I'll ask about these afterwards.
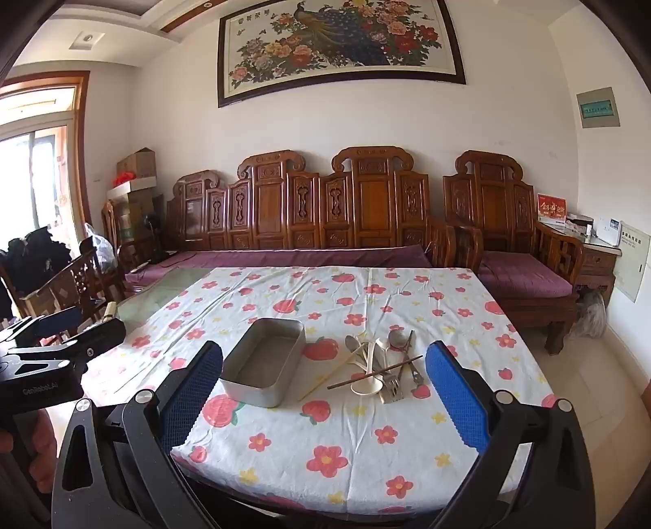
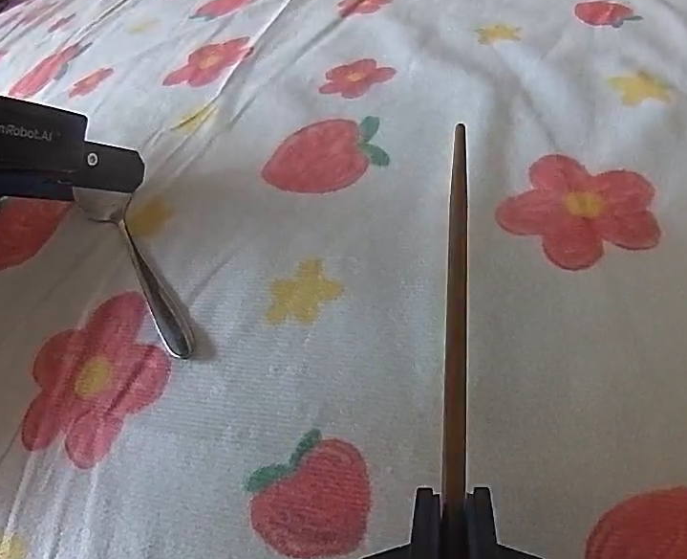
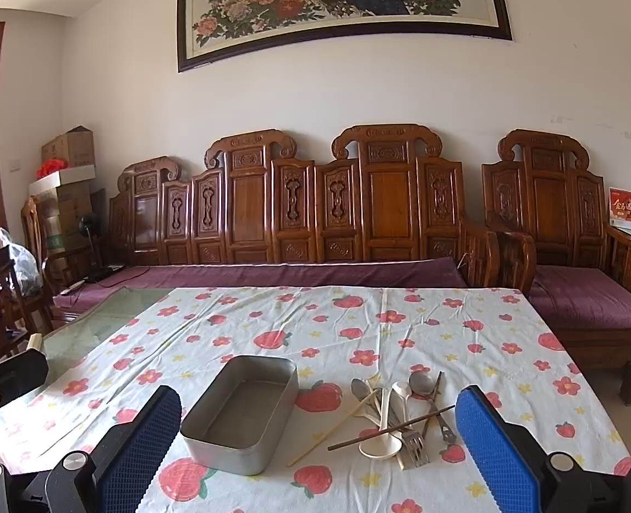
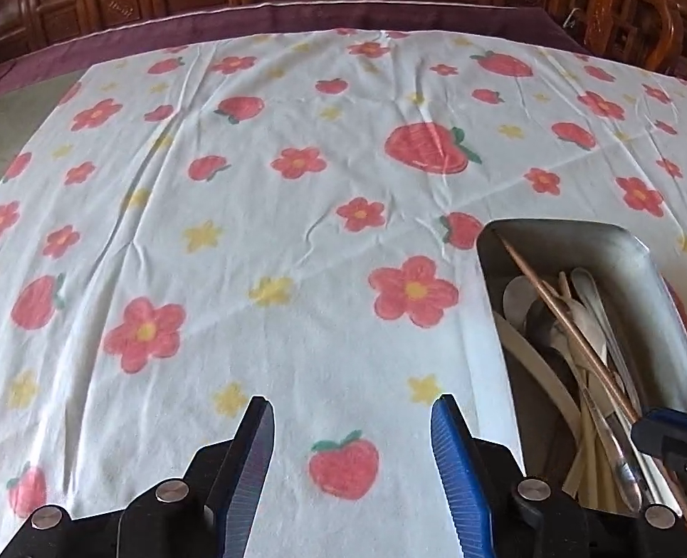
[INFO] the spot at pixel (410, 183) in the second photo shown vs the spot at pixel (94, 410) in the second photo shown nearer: the spot at pixel (94, 410) in the second photo shown
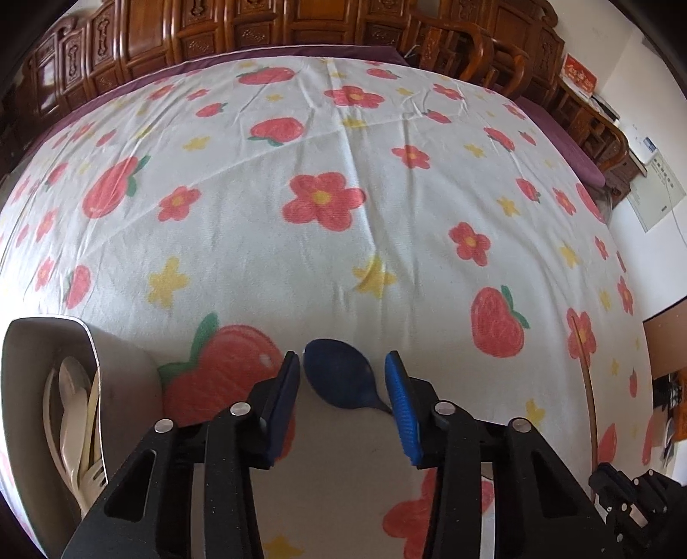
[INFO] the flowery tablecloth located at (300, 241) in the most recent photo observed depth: 0.16 m
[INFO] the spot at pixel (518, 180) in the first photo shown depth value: 1.20 m
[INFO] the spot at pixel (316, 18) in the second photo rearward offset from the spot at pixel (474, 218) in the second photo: 0.14 m
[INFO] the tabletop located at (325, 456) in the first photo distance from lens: 0.29 m
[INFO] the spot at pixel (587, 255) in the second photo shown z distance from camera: 0.17 m
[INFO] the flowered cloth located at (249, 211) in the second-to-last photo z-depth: 0.32 m
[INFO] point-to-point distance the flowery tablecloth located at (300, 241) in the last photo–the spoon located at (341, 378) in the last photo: 0.08 m
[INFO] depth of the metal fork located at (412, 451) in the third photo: 0.37 m
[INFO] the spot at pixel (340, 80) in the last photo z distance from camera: 0.26 m
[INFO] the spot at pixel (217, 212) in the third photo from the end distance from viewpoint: 1.75 m
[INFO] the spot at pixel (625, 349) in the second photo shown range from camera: 0.15 m
